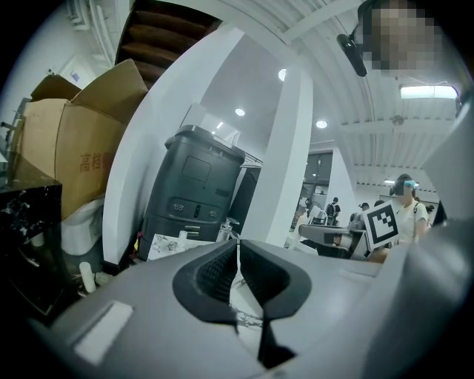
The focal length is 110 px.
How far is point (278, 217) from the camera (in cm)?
60.0
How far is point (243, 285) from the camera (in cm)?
39.3
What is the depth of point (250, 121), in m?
4.716
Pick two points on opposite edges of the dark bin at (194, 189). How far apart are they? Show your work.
Physical size ≈ 51.8 cm
Edge pixels: (152, 188), (229, 210)
Size in pixels = √((229 - 152)² + (210 - 188)²) = 80 px
